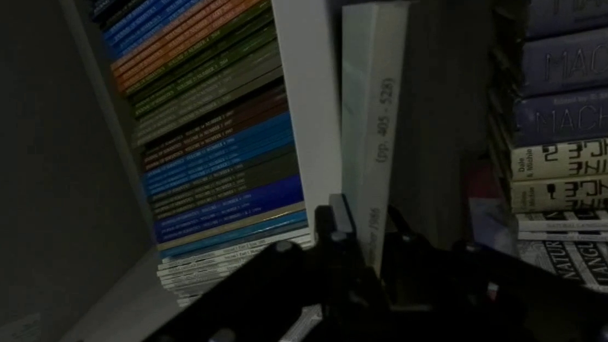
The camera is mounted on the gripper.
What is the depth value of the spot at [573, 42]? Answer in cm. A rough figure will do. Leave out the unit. 26
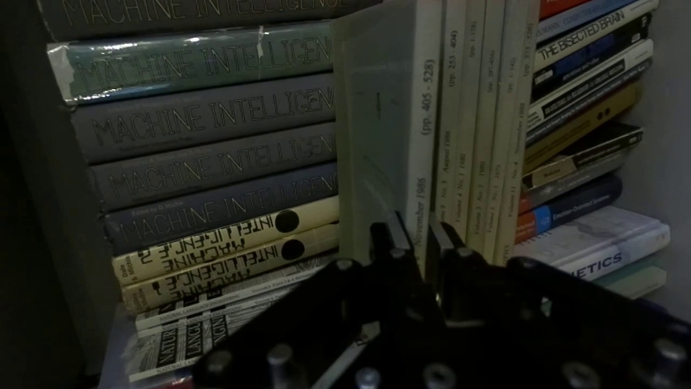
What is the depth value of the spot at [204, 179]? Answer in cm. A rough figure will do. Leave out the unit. 32
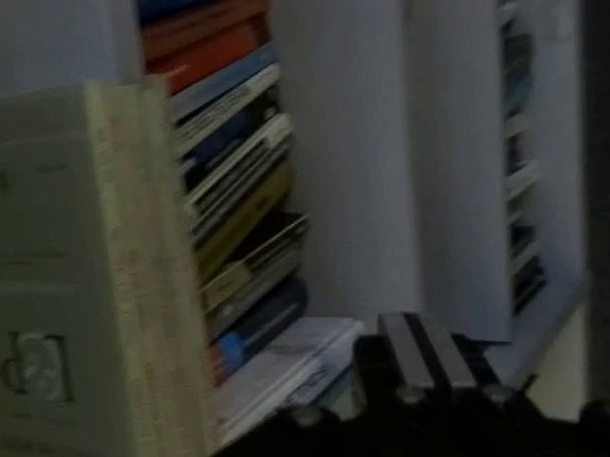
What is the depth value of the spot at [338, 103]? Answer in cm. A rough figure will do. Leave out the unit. 76
